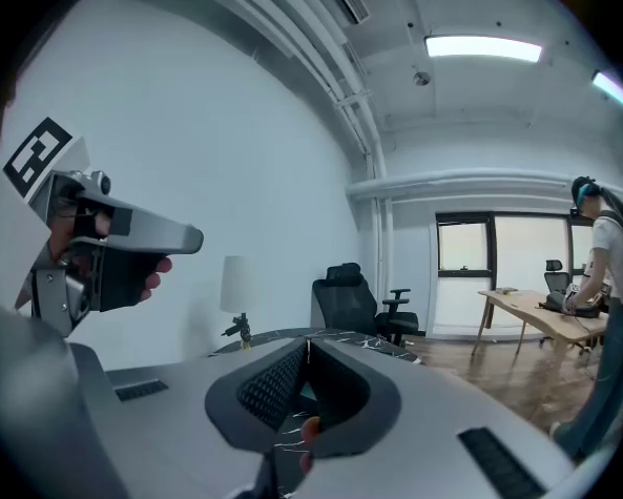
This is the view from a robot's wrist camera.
Prompt: How far away does the spot at column 376, row 145 sit from the point where this was shot, in m?
Response: ~1.83 metres.

Prompt: How far away does the white-shaded lamp near column 232, row 282 sit from the point where this was shot, in m?
Response: ~0.43 metres.

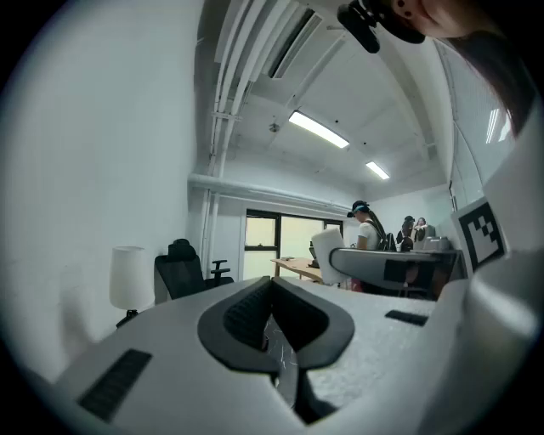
Prompt: How far away does the cylinder near column 325, row 252 sit from the point where this was shot, in m?
Response: ~0.19 metres.

Prompt: How far away does the spot at column 311, row 111 sit from the point where this was shot, in m?
Response: ~1.94 metres.

